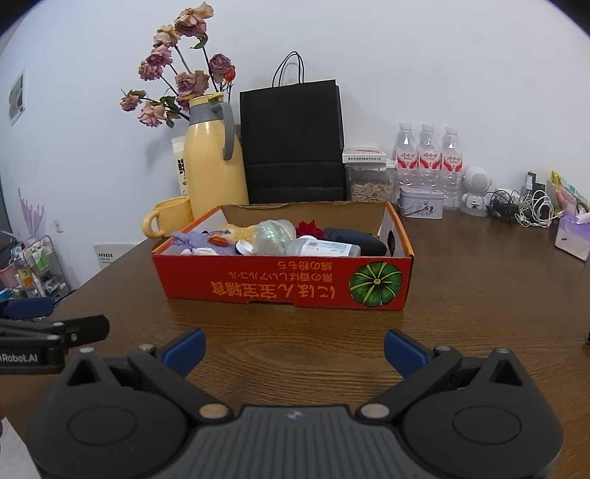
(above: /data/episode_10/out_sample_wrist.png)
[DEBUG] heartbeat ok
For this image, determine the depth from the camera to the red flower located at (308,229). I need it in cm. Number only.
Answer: 40.2
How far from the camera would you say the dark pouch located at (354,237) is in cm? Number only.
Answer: 35.3
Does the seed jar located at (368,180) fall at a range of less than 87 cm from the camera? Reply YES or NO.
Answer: YES
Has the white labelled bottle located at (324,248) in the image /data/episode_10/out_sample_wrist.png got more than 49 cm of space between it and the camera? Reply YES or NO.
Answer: NO
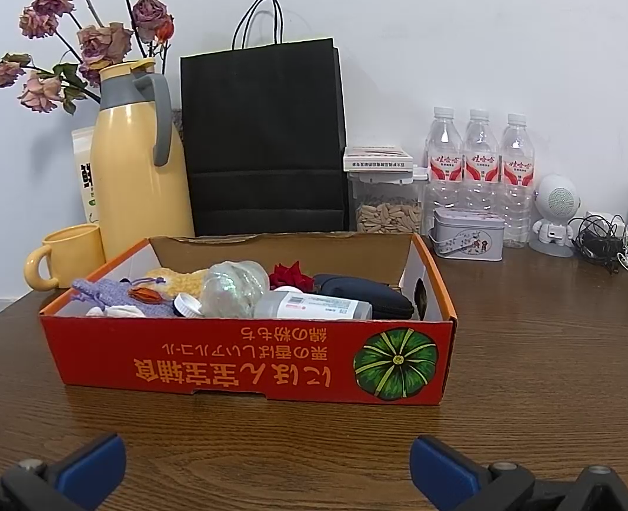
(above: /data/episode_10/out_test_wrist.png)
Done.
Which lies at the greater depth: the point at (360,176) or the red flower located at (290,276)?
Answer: point at (360,176)
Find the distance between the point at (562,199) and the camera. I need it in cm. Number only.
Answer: 64.3
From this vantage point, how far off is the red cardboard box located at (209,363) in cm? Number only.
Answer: 30.5
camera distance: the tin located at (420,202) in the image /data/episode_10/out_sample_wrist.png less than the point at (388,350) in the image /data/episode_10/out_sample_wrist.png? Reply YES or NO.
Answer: NO
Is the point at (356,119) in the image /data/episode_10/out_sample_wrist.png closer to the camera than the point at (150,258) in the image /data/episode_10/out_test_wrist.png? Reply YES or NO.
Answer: NO
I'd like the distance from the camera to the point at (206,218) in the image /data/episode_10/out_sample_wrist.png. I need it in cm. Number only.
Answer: 47.2
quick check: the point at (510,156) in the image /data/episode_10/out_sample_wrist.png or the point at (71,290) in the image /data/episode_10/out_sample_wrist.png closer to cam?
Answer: point at (510,156) in the image /data/episode_10/out_sample_wrist.png
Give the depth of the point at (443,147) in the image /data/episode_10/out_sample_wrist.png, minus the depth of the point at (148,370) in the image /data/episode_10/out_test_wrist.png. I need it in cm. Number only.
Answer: 28.0
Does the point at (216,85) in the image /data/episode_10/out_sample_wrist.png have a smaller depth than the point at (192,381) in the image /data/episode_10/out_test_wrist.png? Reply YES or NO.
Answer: NO
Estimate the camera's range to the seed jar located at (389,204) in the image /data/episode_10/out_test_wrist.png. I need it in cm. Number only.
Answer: 63.8
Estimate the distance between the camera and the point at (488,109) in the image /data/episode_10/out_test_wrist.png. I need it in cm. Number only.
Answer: 68.6
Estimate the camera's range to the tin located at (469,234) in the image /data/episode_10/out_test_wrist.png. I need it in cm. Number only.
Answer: 62.1
